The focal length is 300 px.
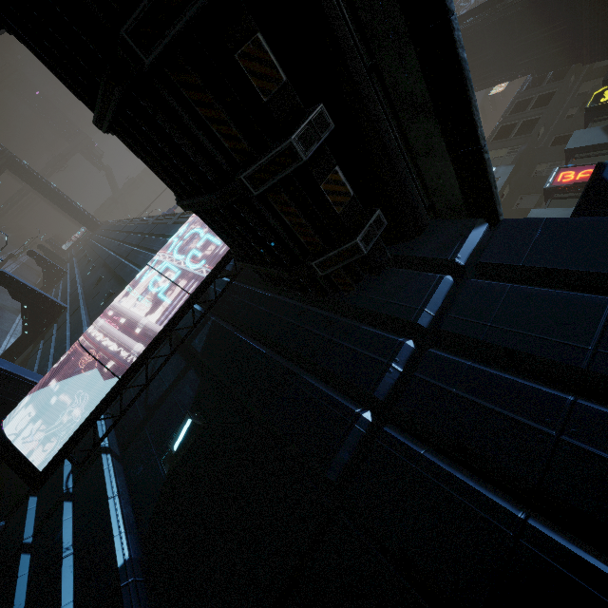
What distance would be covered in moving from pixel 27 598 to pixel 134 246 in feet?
56.5

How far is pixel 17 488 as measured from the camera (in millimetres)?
6902

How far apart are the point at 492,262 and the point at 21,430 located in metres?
11.8

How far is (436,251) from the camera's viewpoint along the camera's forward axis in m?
3.90

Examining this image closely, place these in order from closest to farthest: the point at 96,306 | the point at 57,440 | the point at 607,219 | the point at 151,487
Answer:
the point at 607,219 < the point at 151,487 < the point at 57,440 < the point at 96,306

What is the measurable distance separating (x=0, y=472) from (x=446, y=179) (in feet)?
40.8

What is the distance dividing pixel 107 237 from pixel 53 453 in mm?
29264

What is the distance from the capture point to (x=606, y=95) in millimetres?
16484

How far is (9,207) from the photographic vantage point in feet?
216

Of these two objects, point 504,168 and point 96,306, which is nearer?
point 96,306

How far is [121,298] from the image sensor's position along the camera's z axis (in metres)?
12.9

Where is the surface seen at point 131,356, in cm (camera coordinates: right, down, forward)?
(-471, 144, 830)

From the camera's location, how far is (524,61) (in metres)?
22.9

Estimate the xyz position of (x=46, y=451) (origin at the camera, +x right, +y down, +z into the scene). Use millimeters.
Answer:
(-6135, 3514, 7230)

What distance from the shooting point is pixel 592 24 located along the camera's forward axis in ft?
62.7

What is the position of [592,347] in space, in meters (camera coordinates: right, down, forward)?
(2.25, 0.34, 2.37)

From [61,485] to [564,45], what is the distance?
34.7 metres

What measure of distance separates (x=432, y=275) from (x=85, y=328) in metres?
14.0

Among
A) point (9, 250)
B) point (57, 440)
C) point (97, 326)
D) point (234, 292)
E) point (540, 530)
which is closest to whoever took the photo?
point (540, 530)

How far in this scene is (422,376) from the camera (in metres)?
3.01

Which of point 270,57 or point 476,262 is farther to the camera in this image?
point 476,262

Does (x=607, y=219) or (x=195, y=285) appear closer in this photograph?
(x=607, y=219)

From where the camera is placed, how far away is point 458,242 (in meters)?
3.78
